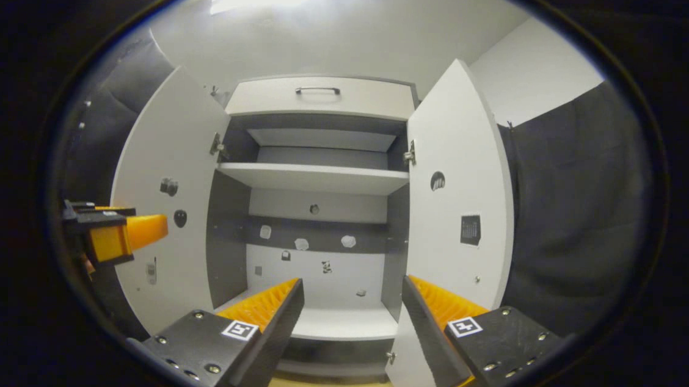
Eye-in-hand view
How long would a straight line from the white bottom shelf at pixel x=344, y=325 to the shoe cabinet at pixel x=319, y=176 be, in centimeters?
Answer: roughly 48.6 cm
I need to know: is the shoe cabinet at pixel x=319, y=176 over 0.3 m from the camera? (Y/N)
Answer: Y
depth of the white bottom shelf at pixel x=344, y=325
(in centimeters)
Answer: roughly 44.8 cm
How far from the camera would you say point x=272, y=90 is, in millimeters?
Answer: roughly 436 mm
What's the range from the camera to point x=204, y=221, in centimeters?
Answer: roughly 37.0 cm
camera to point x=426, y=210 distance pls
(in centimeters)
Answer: roughly 33.8 cm
